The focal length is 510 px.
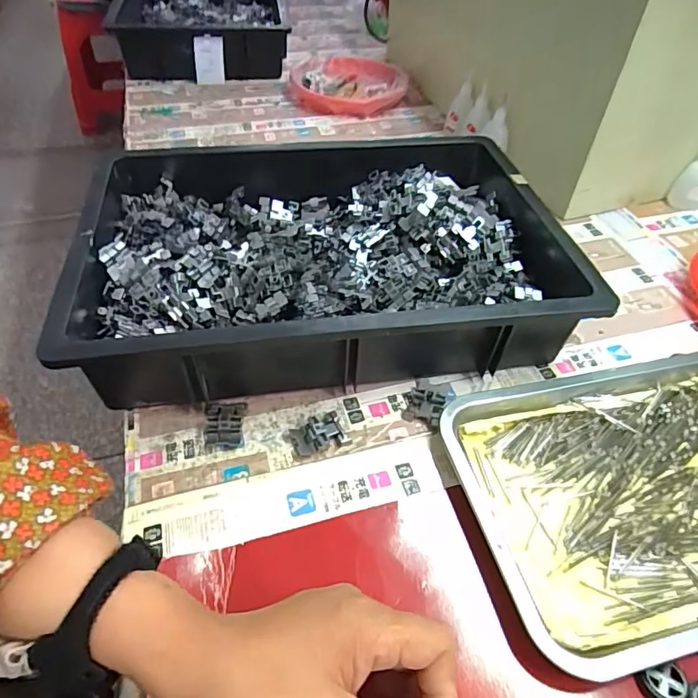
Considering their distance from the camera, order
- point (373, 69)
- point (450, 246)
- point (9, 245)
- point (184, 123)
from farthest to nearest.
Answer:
1. point (9, 245)
2. point (373, 69)
3. point (184, 123)
4. point (450, 246)

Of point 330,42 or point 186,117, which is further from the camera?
point 330,42

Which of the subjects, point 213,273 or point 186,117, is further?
point 186,117

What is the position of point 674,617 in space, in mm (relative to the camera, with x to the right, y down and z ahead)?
(208, 172, 327)

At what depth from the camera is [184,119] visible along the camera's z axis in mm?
873

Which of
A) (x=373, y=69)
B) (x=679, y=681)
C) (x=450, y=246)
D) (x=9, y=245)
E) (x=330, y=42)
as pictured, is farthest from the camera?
(x=9, y=245)

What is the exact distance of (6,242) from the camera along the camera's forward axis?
5.890ft

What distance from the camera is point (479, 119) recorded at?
2.521 ft

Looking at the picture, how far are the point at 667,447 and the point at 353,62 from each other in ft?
3.034

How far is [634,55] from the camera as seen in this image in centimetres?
55.0

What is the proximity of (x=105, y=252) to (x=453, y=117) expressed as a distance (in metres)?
0.594

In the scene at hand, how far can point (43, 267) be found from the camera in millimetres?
1710

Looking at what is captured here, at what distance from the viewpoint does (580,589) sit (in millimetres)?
345

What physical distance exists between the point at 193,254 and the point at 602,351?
0.414 metres

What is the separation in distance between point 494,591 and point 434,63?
1.132m

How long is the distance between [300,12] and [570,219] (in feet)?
3.591

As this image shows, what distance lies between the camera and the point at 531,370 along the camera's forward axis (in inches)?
19.37

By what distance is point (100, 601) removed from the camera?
239 mm

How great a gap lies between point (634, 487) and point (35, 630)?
404 millimetres

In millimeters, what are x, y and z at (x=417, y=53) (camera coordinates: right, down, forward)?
(152, -654, 1133)

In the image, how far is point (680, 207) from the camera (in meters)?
0.708

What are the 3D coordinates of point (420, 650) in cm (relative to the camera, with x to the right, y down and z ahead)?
(3.4, 14.5, 24.6)

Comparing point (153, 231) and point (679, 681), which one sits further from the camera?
point (153, 231)
